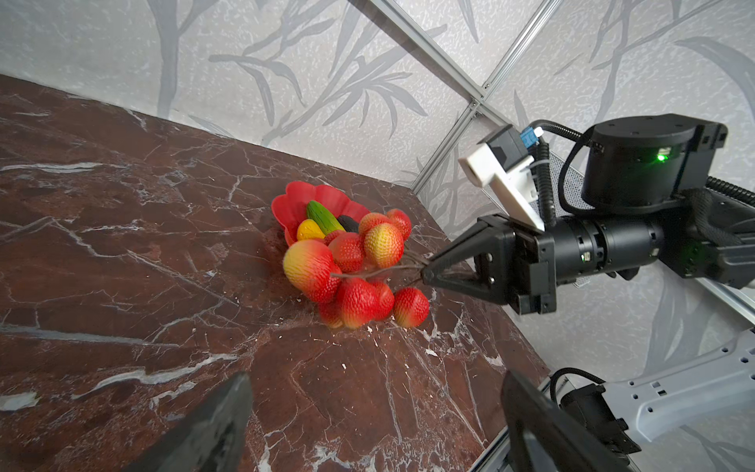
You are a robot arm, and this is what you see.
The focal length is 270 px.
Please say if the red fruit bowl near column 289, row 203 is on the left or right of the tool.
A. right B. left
B
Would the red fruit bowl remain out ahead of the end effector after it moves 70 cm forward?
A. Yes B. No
B
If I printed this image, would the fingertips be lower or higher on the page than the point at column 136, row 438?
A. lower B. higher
B
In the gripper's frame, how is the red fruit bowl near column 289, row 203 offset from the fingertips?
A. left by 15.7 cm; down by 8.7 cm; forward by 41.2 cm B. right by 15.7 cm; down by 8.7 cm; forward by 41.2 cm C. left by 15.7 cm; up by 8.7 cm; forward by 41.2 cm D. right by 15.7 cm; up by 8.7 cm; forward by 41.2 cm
A
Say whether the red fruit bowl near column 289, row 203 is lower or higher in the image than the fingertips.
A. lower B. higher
B
